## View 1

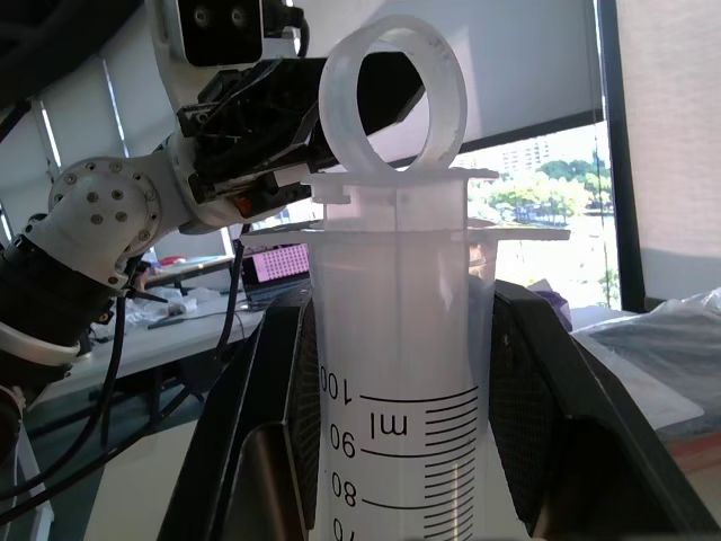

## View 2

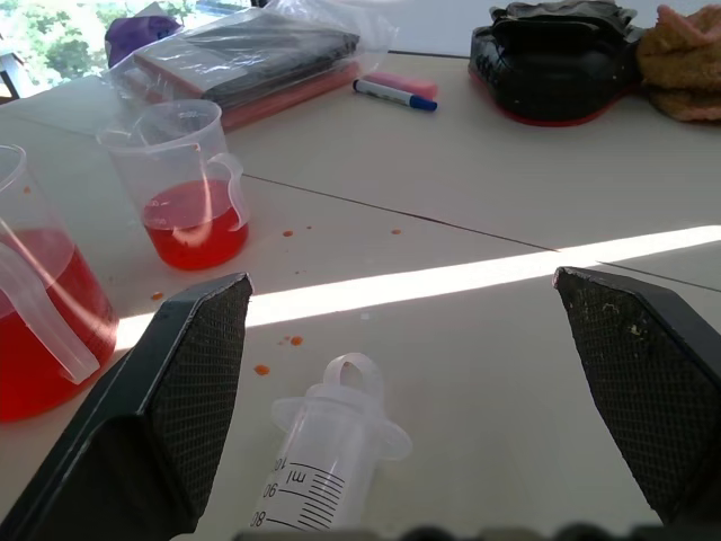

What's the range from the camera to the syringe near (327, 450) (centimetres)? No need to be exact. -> 16
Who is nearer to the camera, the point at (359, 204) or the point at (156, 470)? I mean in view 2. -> point at (156, 470)
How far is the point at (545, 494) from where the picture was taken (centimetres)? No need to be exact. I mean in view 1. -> 7
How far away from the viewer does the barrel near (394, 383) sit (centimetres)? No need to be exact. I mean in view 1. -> 8
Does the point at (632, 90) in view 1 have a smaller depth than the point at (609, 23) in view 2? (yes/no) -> no
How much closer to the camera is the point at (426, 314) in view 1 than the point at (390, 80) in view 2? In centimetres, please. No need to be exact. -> 44
